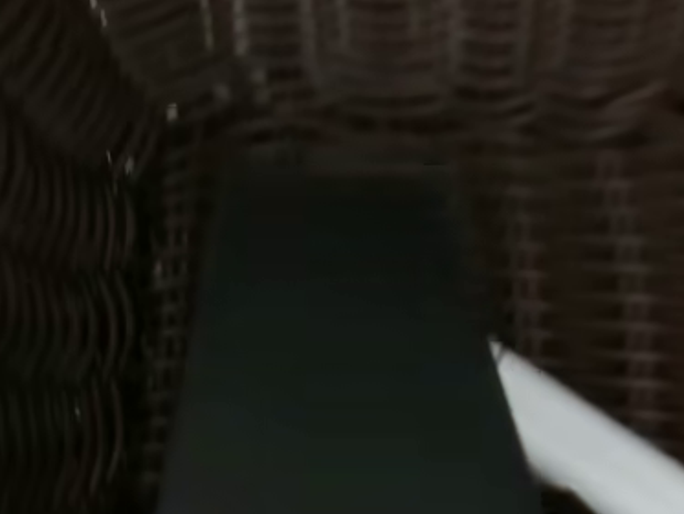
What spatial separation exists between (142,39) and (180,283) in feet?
0.160

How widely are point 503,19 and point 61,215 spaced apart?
8.8 cm

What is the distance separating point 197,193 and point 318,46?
0.039m

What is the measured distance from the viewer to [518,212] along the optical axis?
22.4cm

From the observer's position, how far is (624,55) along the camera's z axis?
21.3 cm

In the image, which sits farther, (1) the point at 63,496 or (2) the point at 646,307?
(2) the point at 646,307

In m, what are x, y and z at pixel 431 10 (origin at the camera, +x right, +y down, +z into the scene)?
(0.016, -0.045, 0.204)

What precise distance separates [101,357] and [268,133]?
2.21 inches

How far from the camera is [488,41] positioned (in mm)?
210

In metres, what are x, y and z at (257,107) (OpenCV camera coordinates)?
(-0.017, -0.030, 0.225)

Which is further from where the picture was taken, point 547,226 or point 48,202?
point 547,226

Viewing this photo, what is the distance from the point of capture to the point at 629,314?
0.221 metres

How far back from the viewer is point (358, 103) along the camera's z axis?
225mm

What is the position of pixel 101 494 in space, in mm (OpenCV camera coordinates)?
(-45, 45, 208)

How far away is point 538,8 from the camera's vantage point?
203 mm

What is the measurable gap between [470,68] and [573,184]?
32mm

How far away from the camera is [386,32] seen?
21.0 cm

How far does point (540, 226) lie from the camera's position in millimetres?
224

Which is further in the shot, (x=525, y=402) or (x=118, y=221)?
(x=118, y=221)

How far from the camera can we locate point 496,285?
0.726 feet
